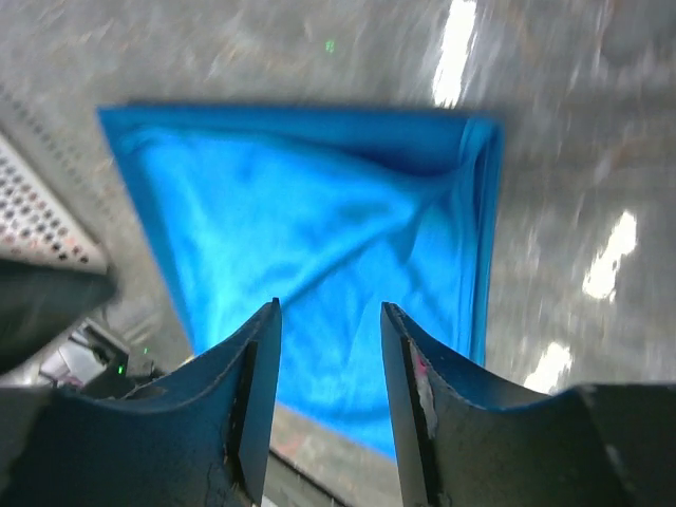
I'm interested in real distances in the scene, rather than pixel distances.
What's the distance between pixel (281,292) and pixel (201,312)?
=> 9.2 centimeters
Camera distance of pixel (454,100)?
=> 14.9 centimeters
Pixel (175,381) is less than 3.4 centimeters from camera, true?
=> No
